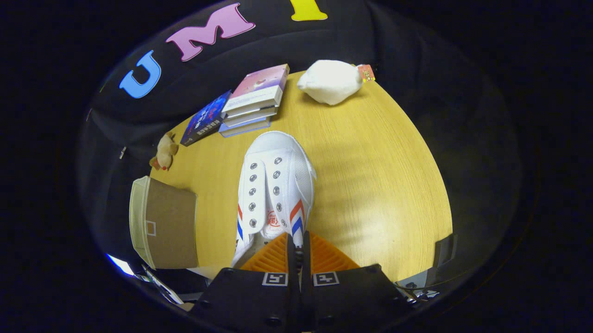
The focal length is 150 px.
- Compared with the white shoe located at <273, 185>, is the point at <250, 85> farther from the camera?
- yes
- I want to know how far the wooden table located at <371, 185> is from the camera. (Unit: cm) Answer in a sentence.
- Looking through the camera, the wooden table located at <371, 185> is about 26.1 cm away.
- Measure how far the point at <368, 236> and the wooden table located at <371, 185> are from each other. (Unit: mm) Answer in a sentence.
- distance from the point at <368, 236> to the wooden table located at <371, 185> is roughly 107 mm
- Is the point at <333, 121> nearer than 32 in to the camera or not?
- yes
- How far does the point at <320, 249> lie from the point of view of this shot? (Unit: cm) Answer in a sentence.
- Measured from the camera, the point at <320, 249> is 10.4 cm away.
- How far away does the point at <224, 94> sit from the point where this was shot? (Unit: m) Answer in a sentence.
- The camera sees the point at <224, 94> at a depth of 0.459 m.
